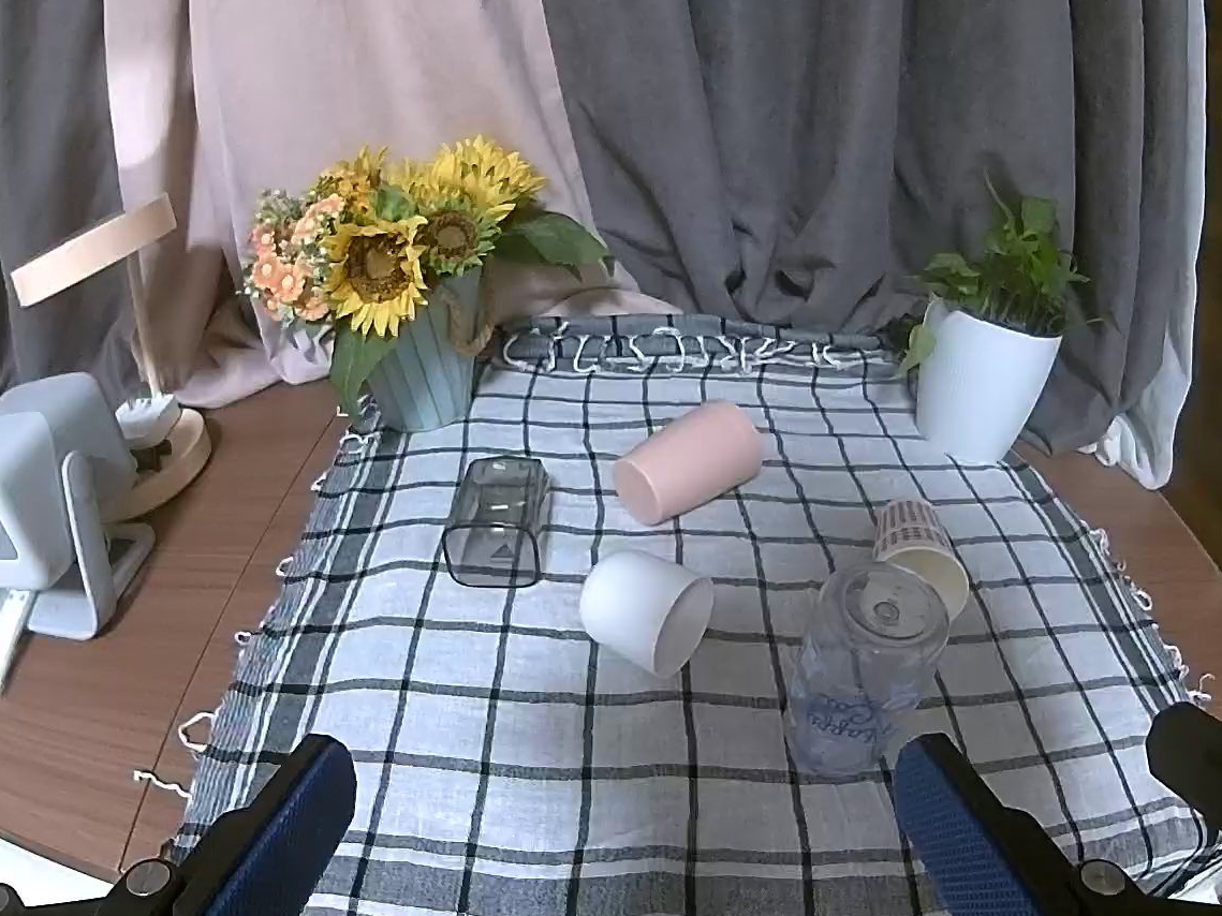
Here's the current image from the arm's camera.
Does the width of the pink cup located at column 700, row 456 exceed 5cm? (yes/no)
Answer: yes
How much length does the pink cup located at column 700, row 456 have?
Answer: 12.2cm
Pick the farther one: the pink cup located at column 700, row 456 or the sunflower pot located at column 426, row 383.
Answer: the sunflower pot
